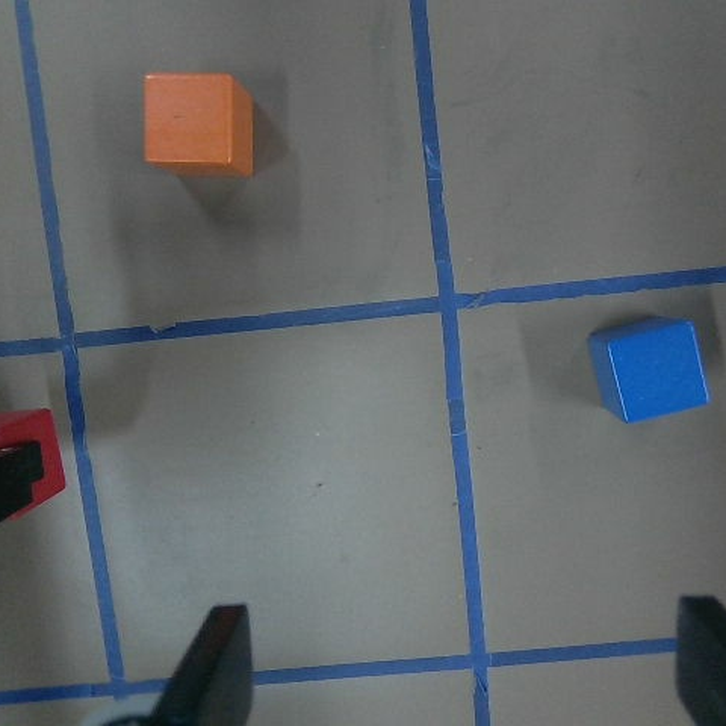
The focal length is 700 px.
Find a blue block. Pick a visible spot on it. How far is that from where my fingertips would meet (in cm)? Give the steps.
Where the fingertips would meet: pixel (460, 621), depth: about 16.0 cm
Blue block: pixel (648, 363), depth: about 39.4 cm
Forward = object depth - fingertip depth = 39.4 - 16.0 = 23.4 cm
Right of the fingertips: about 12.2 cm
Down from the fingertips: about -5.7 cm
Straight-line distance = sqrt(forward^2 + right^2 + down^2) = sqrt(23.4^2 + 12.2^2 + (-5.7)^2) = 27.0 cm
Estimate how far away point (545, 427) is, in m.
0.449
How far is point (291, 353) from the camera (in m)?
0.449
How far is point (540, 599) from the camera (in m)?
0.461
